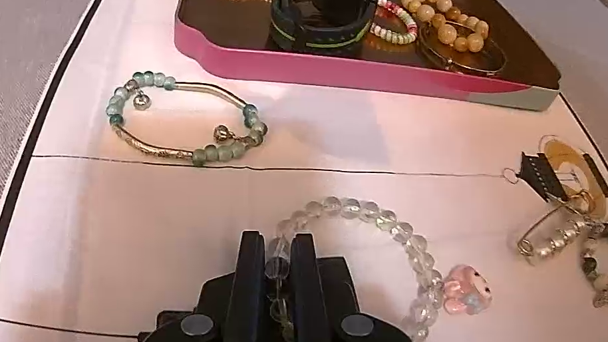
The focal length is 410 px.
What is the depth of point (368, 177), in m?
0.16
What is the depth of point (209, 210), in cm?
14.0
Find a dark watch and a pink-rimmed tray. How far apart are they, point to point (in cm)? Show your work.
Dark watch: pixel (324, 11), depth ~ 24.0 cm
Pink-rimmed tray: pixel (348, 74), depth ~ 19.3 cm
Difference in the image plane ~ 4.7 cm
Depth difference = 24.0 - 19.3 = 4.7 cm
Distance = sqrt(difference in the image plane**2 + depth difference**2) = sqrt(4.7**2 + 4.7**2) = 6.6 cm
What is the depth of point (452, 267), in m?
0.14
